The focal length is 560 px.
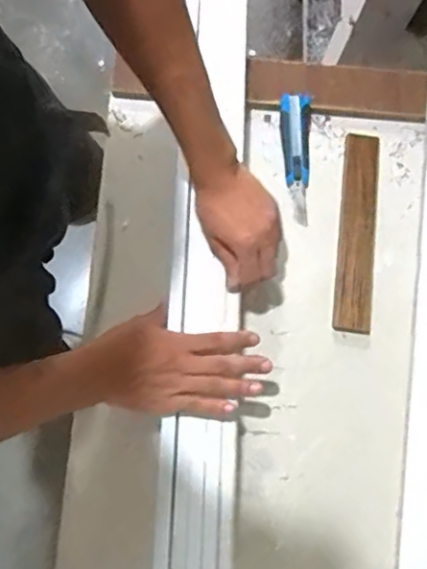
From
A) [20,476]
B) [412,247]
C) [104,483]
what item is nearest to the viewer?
[104,483]

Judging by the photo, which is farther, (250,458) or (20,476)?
(20,476)

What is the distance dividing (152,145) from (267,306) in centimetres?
26.4

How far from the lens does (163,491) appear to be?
615mm

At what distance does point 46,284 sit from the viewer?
0.629 metres

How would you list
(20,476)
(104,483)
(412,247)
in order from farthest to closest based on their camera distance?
(20,476) > (412,247) > (104,483)

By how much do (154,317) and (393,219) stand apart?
1.118 feet

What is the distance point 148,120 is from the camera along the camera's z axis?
75.1 cm

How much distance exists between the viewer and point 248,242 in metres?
0.616

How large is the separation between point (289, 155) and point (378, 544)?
1.581ft

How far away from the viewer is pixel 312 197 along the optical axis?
73.4 centimetres

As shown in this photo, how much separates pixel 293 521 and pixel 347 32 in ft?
2.977

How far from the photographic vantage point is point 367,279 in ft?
2.331

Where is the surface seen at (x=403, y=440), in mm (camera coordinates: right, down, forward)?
(228, 184, 677)

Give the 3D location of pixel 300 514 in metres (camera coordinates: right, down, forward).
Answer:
(0.101, 0.260, 0.655)

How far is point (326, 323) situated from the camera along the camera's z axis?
2.299ft

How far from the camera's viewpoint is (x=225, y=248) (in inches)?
24.90

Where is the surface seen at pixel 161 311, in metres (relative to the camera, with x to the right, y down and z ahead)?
(-0.059, 0.029, 0.651)

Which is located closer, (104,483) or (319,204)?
(104,483)

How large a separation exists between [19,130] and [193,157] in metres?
0.186

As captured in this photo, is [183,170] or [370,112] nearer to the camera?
[183,170]

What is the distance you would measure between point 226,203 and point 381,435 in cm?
33.4

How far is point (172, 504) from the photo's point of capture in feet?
2.017
